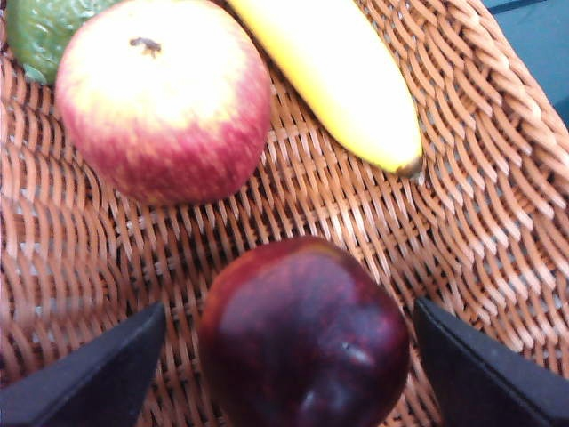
The horizontal offset in the image from the tool tip to the apple at pixel (164, 98) is 4 centimetres to the left.
The horizontal offset in the image from the tool tip to the basket at pixel (499, 178) is 7 centimetres to the right.
In the wrist camera image, the vertical offset of the basket at pixel (499, 178) from the gripper's pointing line is 3 centimetres up.
The gap from the gripper tips to the plum at pixel (302, 334) is around 2 centimetres.
In the wrist view, the vertical jog that puts the tool tip in line with the apple at pixel (164, 98) is 6 centimetres up.
Looking down the gripper's axis, the fingertips are behind the apple at pixel (164, 98) by 2 centimetres.
